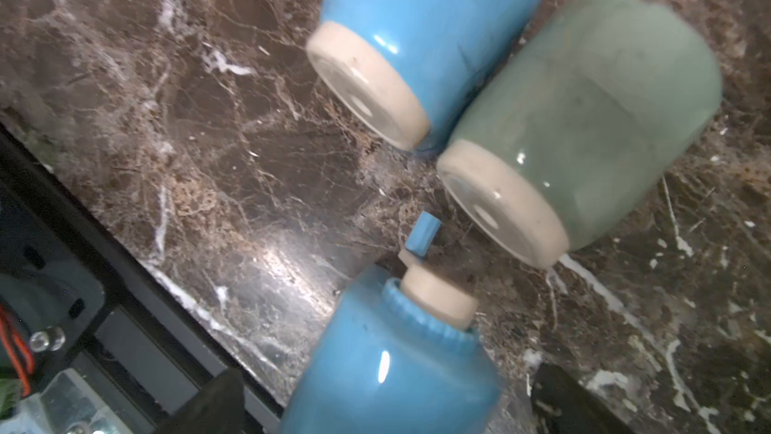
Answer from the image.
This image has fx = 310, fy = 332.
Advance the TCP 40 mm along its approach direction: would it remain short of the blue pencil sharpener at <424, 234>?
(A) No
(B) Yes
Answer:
(B) Yes
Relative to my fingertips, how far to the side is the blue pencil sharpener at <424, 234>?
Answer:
right: 14 mm
